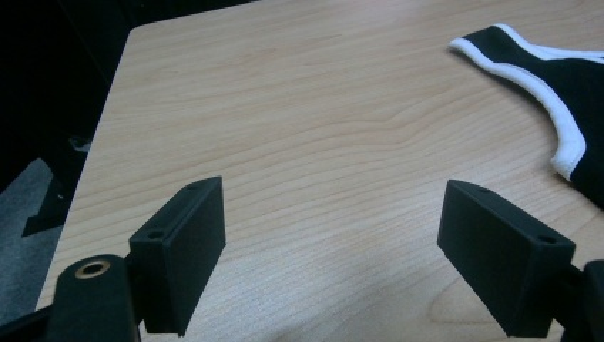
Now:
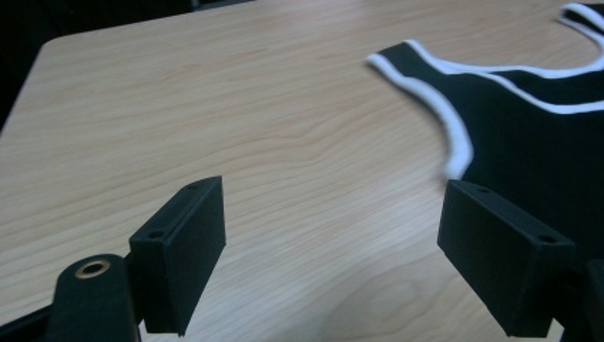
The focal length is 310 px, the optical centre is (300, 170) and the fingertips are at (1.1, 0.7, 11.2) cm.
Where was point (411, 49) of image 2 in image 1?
[502, 34]
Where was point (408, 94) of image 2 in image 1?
[500, 81]
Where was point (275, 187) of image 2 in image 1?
[364, 168]
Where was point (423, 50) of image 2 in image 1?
[516, 35]
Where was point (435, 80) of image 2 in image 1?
[532, 66]
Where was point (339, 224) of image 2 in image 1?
[436, 208]
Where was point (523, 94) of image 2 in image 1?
out of view
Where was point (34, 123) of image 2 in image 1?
[128, 101]
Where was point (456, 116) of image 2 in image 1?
[560, 103]
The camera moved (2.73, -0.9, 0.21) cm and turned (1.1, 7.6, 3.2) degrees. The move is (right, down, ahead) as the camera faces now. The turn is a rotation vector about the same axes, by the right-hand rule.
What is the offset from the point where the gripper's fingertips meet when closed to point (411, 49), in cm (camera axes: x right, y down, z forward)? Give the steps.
Same point in image 1: (502, 34)
Lens distortion: small
With the camera's turn undone = (502, 34) rotated by (-1.1, -7.6, -3.2) degrees = (440, 41)
Parallax in x = 440 - 411 = 29 px
Pixels from centre = 440 - 300 = 140 px
Depth = (focal length * move right - pixels from centre * move ahead) / parallax = (310 * 2.73 - 140 * 0.21) / 29 = (846.3 - 29.4) / 29 = 816.9 / 29 = 28.2 cm
Right of the camera = (x - centre x) * depth / focal length = (411 - 300) * 28.2 / 310 = 10.1 cm
Down from the camera = (y - centre y) * depth / focal length = (49 - 170) * 28.2 / 310 = -11.0 cm
Offset = (right, down, depth) - fingertips = (10.1, -11.0, 28.2) - (1.1, 0.7, 11.2) = (9.0, -11.7, 17.0) cm
Between the fingers? no
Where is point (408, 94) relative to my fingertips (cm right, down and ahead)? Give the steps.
Same point in image 1: (500, 81)
Lens distortion: small
With the camera's turn undone = (500, 81) rotated by (-1.1, -7.6, -3.2) degrees = (441, 84)
Parallax in x = 441 - 408 = 33 px
Pixels from centre = 441 - 300 = 141 px
Depth = (focal length * move right - pixels from centre * move ahead) / parallax = (310 * 2.73 - 141 * 0.21) / 33 = (846.3 - 29.61) / 33 = 816.69 / 33 = 24.7 cm
Right of the camera = (x - centre x) * depth / focal length = (408 - 300) * 24.7 / 310 = 8.6 cm
Down from the camera = (y - centre y) * depth / focal length = (94 - 170) * 24.7 / 310 = -6.1 cm
Offset = (right, down, depth) - fingertips = (8.6, -6.1, 24.7) - (1.1, 0.7, 11.2) = (7.5, -6.8, 13.5) cm
Between the fingers? no
